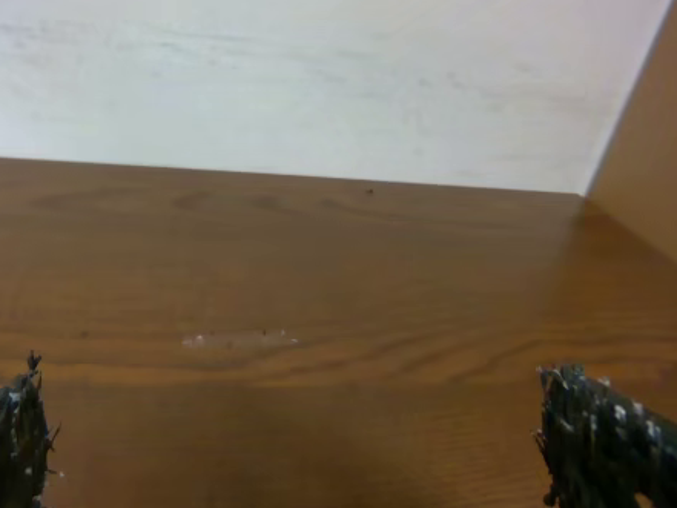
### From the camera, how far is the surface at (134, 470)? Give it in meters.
0.256 m

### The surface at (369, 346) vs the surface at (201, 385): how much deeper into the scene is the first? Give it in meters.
0.060 m

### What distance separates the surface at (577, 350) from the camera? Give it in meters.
0.406 m

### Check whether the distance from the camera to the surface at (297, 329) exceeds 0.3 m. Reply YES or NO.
YES

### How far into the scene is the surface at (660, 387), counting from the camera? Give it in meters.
0.383 m

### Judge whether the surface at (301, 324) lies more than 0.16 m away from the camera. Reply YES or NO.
YES

